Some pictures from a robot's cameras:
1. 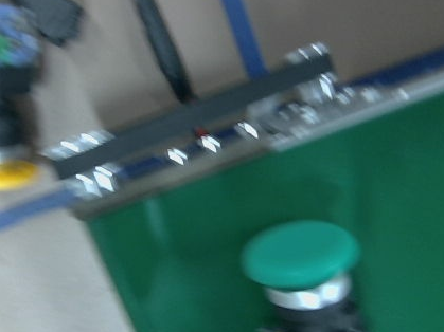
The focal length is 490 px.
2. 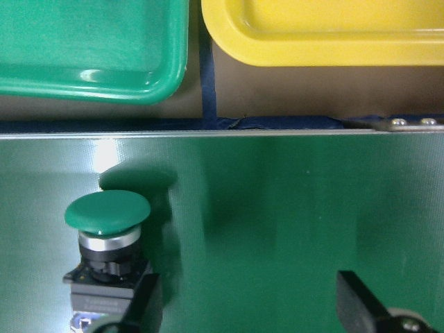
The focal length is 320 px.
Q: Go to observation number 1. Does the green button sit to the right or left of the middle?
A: right
